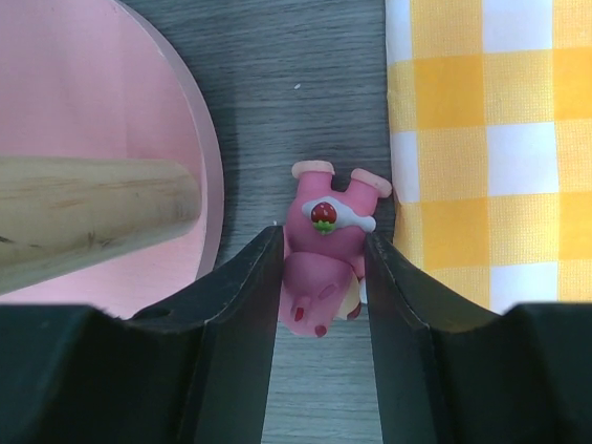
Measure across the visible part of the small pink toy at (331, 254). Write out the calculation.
Real size ≈ 5.1 cm
Endpoints: (320, 336), (340, 192)
Size in the image = √((340 - 320)² + (336 - 192)²) = 145 px
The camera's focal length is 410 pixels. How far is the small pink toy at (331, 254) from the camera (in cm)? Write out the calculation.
Distance from the camera = focal length · real size / size in the image = 410 · 5.1 / 145 = 14.4 cm
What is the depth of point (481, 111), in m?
0.151
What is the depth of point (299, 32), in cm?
16.6
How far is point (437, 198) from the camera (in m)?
0.153
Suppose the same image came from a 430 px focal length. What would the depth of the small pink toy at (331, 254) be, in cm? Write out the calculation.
Distance from the camera = focal length · real size / size in the image = 430 · 5.1 / 145 = 15.1 cm
